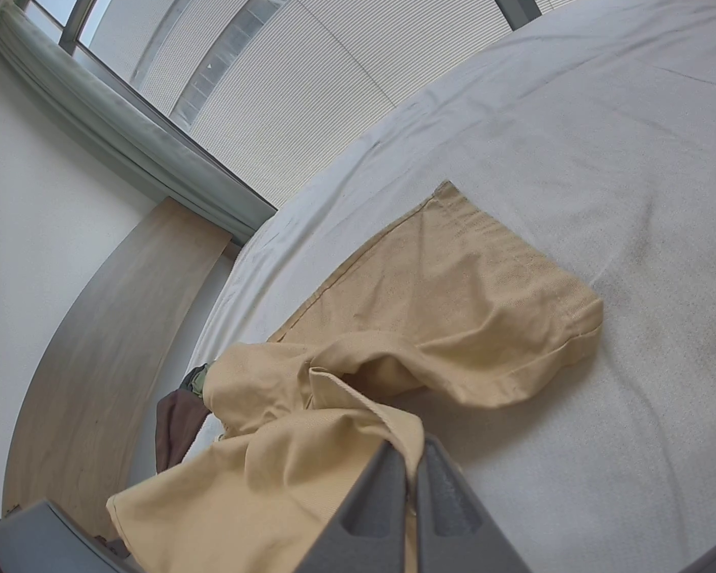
**Question:** Depth reading at the point at (600, 410)?
**Answer:** 8 centimetres

**Question:** Depth reading at the point at (406, 123)?
**Answer:** 58 centimetres

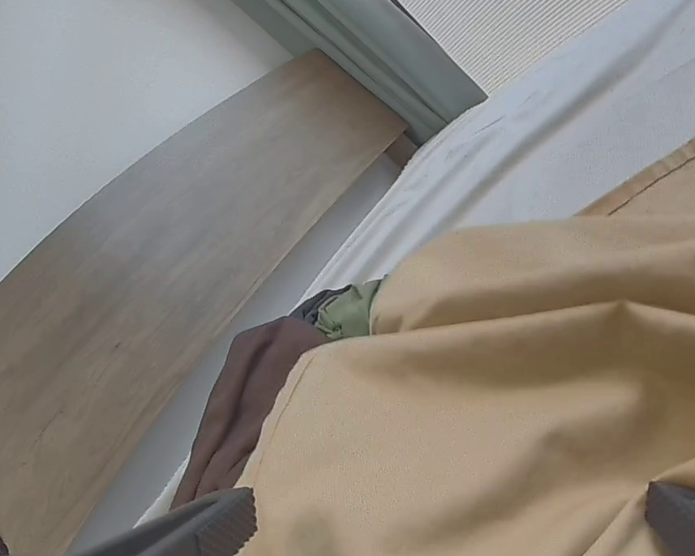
**Question:** Depth reading at the point at (540, 75)?
**Answer:** 74 centimetres

**Question:** Depth reading at the point at (90, 138)?
**Answer:** 92 centimetres

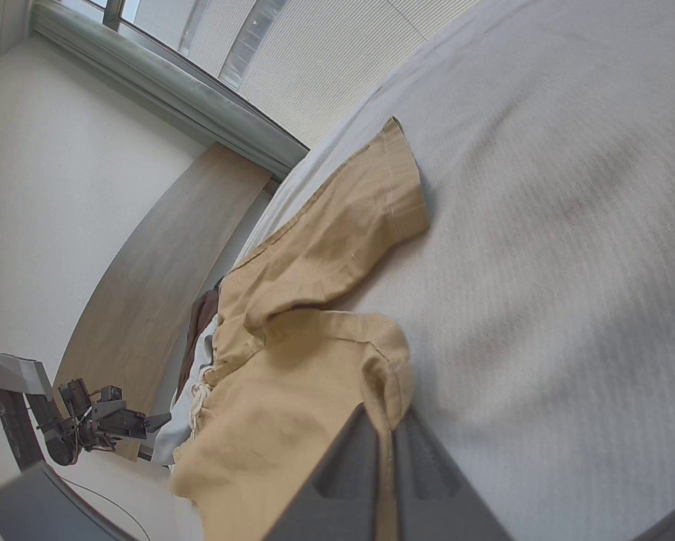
**Question:** Depth reading at the point at (507, 403)?
**Answer:** 5 centimetres

**Question:** Depth reading at the point at (301, 329)?
**Answer:** 16 centimetres

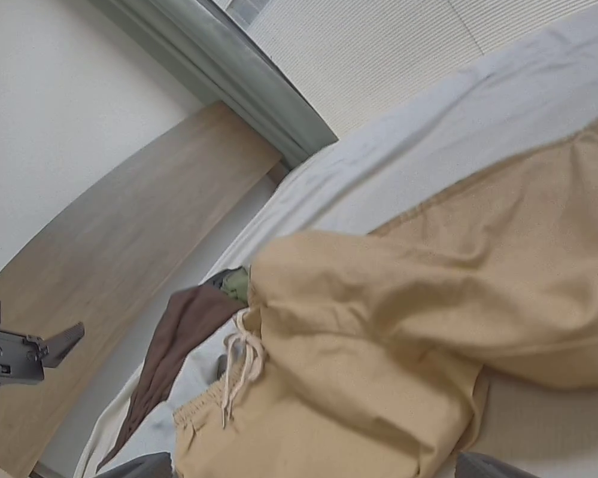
**Question:** Depth reading at the point at (273, 93)?
**Answer:** 123 centimetres

**Question:** Depth reading at the point at (82, 67)?
**Answer:** 109 centimetres

